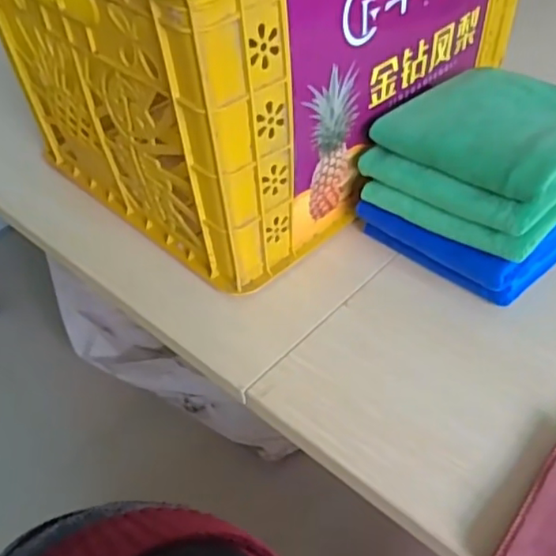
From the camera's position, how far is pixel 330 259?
632 mm

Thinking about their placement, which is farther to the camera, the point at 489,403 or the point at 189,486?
the point at 189,486

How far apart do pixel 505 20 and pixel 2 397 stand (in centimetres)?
178.9

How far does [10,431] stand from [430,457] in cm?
178.8

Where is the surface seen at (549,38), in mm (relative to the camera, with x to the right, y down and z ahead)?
(444, -385, 1035)

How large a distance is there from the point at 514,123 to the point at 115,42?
337 millimetres

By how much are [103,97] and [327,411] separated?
0.35m

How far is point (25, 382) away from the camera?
1.93 metres

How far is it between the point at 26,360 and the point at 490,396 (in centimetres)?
173.2

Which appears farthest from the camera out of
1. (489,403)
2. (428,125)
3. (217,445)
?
(217,445)

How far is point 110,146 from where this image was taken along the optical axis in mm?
632

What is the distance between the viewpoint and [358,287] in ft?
2.00

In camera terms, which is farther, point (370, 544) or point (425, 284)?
point (370, 544)

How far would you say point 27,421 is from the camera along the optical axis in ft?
6.34

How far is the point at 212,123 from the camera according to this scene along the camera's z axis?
47.4 cm

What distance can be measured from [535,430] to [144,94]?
0.42 meters

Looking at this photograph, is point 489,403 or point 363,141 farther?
point 363,141

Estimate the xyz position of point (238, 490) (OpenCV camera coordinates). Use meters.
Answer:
(-0.082, 0.447, 1.226)

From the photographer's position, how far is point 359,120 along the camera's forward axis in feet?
1.94

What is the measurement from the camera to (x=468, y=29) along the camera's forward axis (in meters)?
0.66

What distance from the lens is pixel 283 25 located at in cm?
47.1

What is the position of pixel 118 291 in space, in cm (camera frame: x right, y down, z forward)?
(-16.2, 1.7, 62.0)

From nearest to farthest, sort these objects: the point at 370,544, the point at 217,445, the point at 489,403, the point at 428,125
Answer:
the point at 489,403 → the point at 428,125 → the point at 370,544 → the point at 217,445
